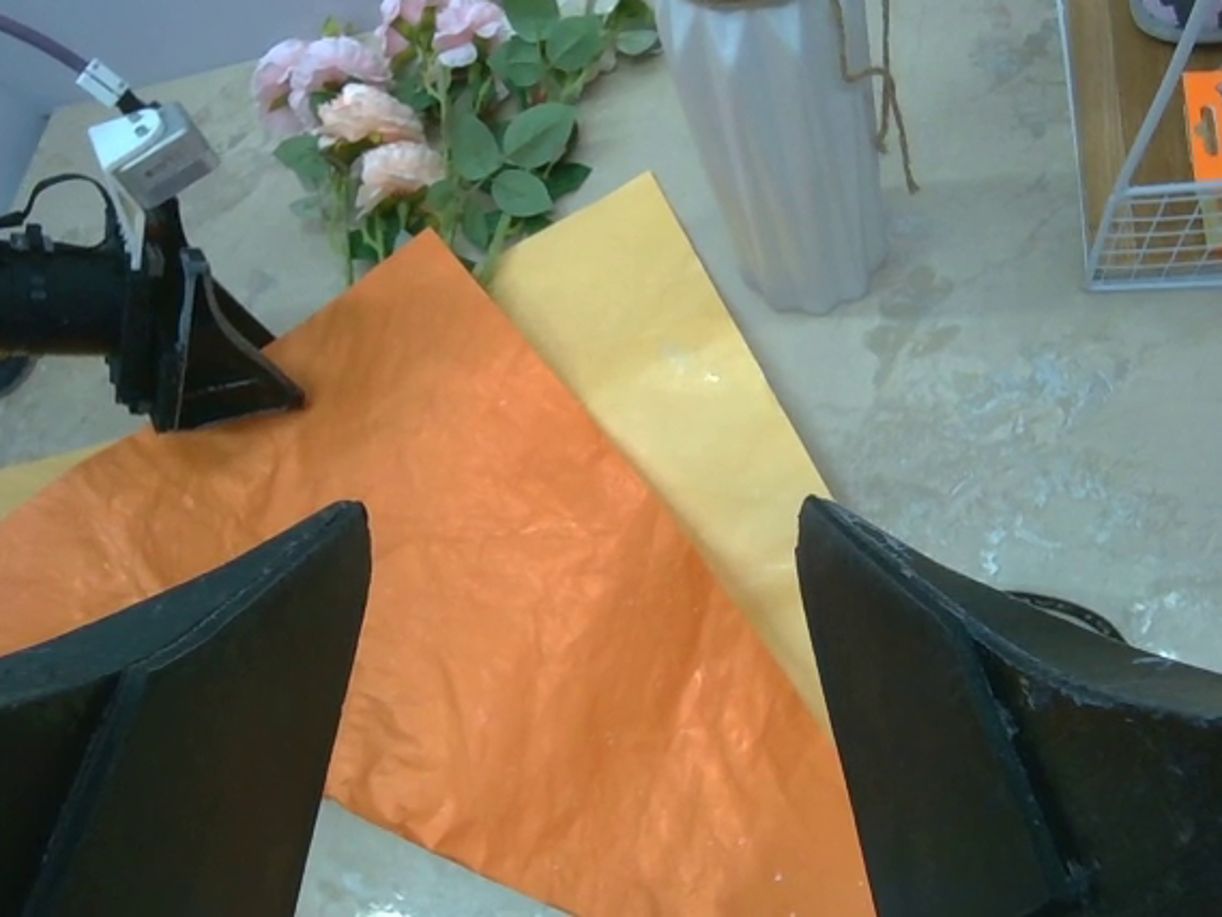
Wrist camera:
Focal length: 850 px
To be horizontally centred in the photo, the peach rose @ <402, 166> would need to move right.
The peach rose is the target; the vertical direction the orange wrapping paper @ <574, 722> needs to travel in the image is up.
